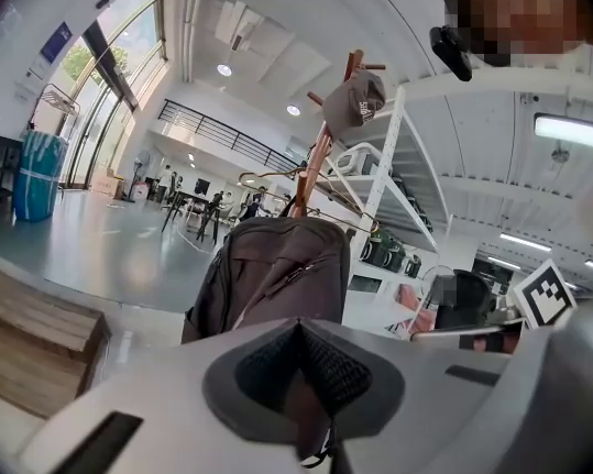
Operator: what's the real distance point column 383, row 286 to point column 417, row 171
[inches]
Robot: 73.5 in
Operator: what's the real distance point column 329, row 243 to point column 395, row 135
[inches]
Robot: 29.2 in
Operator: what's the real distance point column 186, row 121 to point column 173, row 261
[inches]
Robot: 219.4 in
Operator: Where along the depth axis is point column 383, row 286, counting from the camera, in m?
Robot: 2.374 m
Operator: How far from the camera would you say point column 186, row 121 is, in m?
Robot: 4.347 m
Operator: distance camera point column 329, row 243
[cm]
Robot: 27.8 cm
